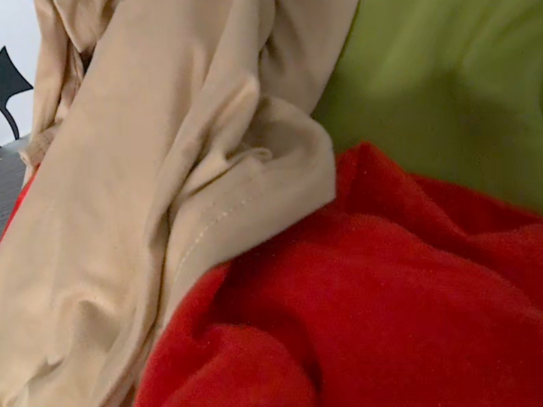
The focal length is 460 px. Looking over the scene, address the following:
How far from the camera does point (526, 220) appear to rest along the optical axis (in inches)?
6.23

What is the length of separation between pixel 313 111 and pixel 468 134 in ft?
0.175

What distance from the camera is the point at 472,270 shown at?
5.20 inches

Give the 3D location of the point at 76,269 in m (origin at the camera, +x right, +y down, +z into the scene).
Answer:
(-0.078, 0.025, 0.171)

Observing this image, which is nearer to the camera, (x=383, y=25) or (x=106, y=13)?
(x=383, y=25)

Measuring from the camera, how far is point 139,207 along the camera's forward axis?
0.551 feet

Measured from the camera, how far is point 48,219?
180mm

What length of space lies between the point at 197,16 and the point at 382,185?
91 mm

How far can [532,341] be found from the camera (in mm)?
120

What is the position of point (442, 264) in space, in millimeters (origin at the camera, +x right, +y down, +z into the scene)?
(41, 15, 133)

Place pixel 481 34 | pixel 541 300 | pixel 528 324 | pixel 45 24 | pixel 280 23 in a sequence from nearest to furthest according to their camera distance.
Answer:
pixel 528 324, pixel 541 300, pixel 481 34, pixel 280 23, pixel 45 24

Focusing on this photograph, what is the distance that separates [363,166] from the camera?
0.573 ft

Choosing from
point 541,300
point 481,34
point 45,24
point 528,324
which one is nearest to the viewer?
point 528,324

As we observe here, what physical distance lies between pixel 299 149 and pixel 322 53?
4.8 cm

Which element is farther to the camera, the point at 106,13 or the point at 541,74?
the point at 106,13

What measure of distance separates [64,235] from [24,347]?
5.0 centimetres

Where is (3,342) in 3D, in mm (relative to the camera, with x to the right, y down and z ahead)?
(-119, 59, 181)

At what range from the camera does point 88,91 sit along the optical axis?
184mm

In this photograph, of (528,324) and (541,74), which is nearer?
(528,324)

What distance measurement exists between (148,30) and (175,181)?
63mm

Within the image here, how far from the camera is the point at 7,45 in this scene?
0.354 metres

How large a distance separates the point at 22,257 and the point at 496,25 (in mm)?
189

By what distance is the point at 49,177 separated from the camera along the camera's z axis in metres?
0.186
